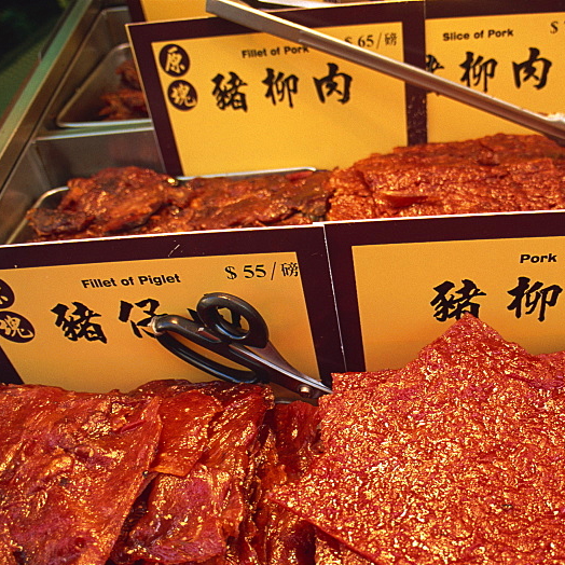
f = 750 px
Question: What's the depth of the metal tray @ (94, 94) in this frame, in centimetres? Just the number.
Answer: 74.8

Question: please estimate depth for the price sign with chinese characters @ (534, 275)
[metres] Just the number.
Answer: 0.431

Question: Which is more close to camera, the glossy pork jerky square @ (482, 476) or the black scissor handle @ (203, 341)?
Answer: glossy pork jerky square

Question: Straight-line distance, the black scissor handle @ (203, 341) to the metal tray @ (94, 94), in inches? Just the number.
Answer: 17.4

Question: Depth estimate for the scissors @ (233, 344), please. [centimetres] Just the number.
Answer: 44.2

